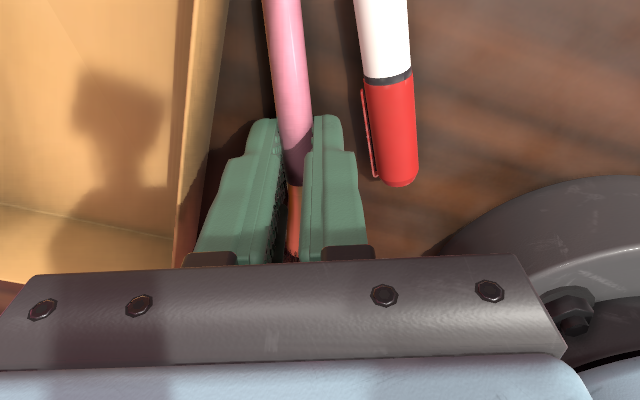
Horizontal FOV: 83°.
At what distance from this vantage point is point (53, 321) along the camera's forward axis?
0.062 m

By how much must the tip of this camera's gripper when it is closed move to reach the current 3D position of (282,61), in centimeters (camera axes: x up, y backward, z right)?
(2.5, 3.0, -0.4)

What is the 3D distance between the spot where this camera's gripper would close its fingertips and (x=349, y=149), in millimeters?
25

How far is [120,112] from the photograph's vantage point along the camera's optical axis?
150 mm

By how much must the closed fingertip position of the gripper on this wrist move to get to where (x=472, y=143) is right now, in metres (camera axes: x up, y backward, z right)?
(0.003, -0.009, 0.077)

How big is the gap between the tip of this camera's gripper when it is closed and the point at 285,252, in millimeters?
55

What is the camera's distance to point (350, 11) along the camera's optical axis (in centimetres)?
12.8

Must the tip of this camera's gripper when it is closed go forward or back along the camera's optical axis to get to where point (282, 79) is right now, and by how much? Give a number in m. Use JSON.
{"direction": "back", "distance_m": 0.026}

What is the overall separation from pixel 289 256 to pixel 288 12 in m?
0.101

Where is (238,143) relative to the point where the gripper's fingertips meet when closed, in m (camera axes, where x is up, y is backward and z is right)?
(0.003, -0.009, -0.028)

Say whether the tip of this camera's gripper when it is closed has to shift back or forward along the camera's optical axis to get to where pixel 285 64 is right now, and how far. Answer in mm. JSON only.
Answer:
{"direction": "back", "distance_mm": 29}

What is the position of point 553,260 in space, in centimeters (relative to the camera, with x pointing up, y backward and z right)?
(-2.5, -14.7, 9.6)

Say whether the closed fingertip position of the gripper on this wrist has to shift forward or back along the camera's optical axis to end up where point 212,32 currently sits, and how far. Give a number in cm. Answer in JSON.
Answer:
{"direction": "back", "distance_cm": 4.1}

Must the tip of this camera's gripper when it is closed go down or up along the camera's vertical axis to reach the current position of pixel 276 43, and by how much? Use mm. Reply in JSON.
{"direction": "up", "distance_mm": 30}

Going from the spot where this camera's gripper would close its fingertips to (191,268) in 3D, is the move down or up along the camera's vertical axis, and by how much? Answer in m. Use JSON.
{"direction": "down", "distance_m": 0.036}

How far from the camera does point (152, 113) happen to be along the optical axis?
15.0 centimetres

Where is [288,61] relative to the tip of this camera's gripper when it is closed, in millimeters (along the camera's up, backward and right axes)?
(25, 30, -2)

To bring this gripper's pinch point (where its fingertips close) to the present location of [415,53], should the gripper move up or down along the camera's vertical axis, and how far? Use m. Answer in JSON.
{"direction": "up", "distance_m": 0.033}
